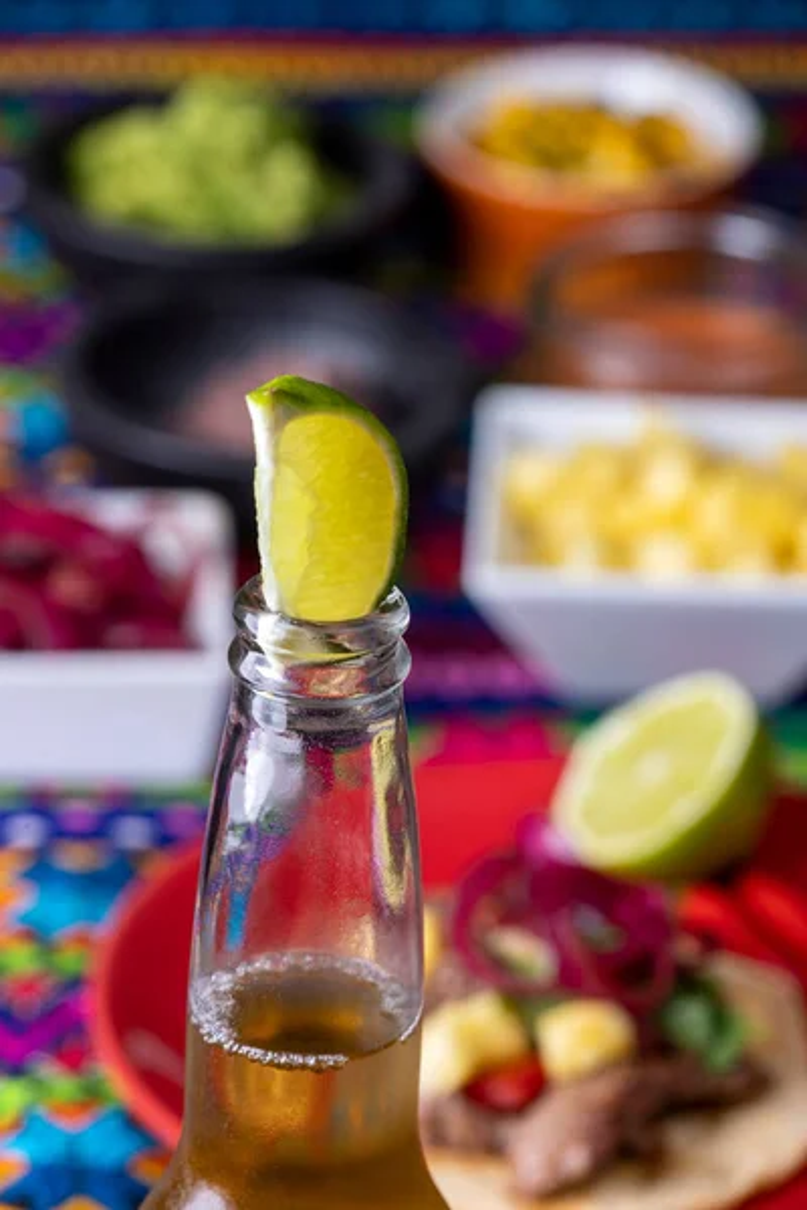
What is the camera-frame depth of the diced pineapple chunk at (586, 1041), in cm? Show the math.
Opposite edges: (535, 1041), (637, 1041)
Actual size across the view: about 2.2 cm
Apparent size = 637 - 535 = 102 px
Focal length: about 2990 px
Depth = focal length * actual size / apparent size = 2990 * 2.2 / 102 = 64.5 cm
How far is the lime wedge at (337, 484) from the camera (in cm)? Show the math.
Opposite edges: (312, 380), (332, 623)
Actual size across the view: about 3.9 cm
Apparent size = sqrt((332 - 312)^2 + (623 - 380)^2) = 244 px
Depth = focal length * actual size / apparent size = 2990 * 3.9 / 244 = 47.8 cm
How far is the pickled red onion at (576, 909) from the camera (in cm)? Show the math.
Opposite edges: (469, 873), (665, 997)
Actual size across the view: about 5.5 cm
Apparent size = sqrt((665 - 469)^2 + (997 - 873)^2) = 232 px
Depth = focal length * actual size / apparent size = 2990 * 5.5 / 232 = 70.9 cm
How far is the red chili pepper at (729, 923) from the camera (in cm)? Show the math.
Opposite edges: (677, 896), (781, 956)
Actual size across the view: about 3.0 cm
Apparent size = sqrt((781 - 677)^2 + (956 - 896)^2) = 120 px
Depth = focal length * actual size / apparent size = 2990 * 3.0 / 120 = 74.8 cm
